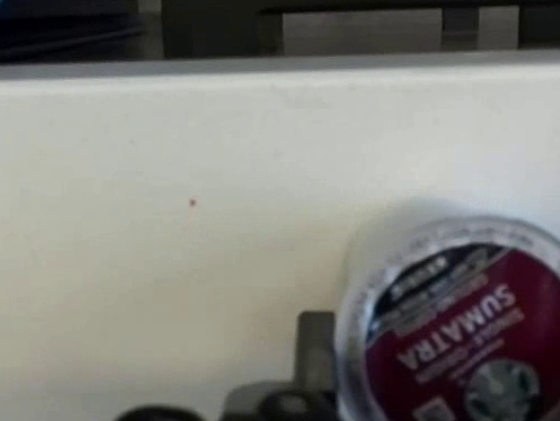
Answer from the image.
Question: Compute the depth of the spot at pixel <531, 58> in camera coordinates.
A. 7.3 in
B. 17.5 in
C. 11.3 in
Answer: A. 7.3 in

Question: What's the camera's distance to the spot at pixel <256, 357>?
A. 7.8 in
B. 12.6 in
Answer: A. 7.8 in

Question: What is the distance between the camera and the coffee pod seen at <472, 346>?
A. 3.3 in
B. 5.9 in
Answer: B. 5.9 in

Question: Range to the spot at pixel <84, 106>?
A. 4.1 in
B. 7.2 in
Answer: B. 7.2 in

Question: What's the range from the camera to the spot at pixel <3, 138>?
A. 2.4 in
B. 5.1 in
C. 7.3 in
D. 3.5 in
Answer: C. 7.3 in

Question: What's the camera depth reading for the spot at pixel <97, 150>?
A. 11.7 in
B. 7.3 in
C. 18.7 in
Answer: B. 7.3 in

